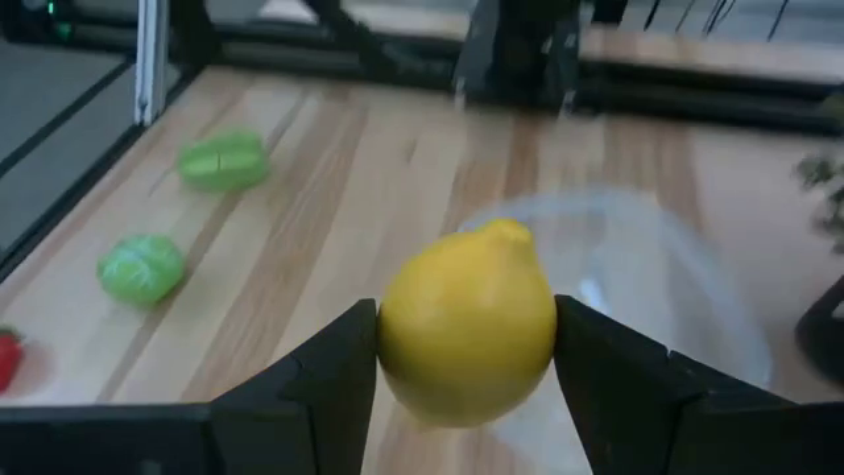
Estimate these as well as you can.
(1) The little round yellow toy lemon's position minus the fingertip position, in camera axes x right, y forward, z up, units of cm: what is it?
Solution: (-0.2, -1.9, 0.1)
